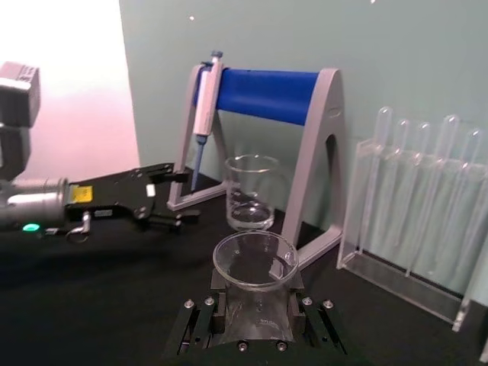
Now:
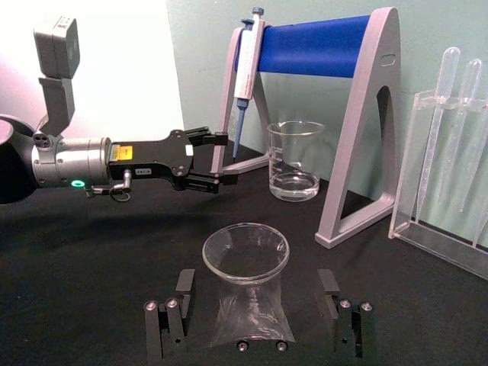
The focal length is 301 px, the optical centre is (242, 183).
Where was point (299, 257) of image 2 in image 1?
hidden
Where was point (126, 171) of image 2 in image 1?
[86, 214]
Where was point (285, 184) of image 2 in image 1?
[242, 215]
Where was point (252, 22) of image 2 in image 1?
[211, 64]
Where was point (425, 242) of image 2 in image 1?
[368, 271]
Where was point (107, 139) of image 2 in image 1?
[65, 179]
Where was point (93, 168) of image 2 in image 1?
[49, 212]
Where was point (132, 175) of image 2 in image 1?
[91, 217]
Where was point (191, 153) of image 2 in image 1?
[152, 193]
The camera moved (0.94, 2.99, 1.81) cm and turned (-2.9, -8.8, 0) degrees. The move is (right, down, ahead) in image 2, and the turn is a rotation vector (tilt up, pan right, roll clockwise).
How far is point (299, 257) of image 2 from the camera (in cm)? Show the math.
Same point in image 1: hidden, so can't triangulate
Estimated depth ≈ 37.1 cm
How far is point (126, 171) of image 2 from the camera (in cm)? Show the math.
Same point in image 1: (86, 214)
Lens distortion: small
Corrected for the turn = (86, 214) rotated by (2.9, 8.8, 0) degrees = (141, 197)
Shift in y = 197 − 171 = 26 px
Pixels from centre = 197 − 183 = 14 px
Depth = (focal length × move down − pixels from centre × move ahead) ÷ shift = (301 × 2.99 − 14 × 1.81) ÷ 26 = (899.99 − 25.34) ÷ 26 = 874.65 ÷ 26 = 33.6 cm
